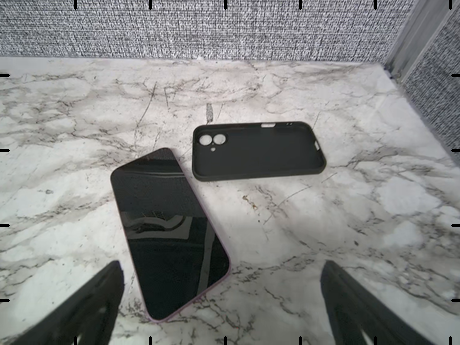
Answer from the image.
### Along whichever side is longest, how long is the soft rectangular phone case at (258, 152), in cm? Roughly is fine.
around 15 centimeters

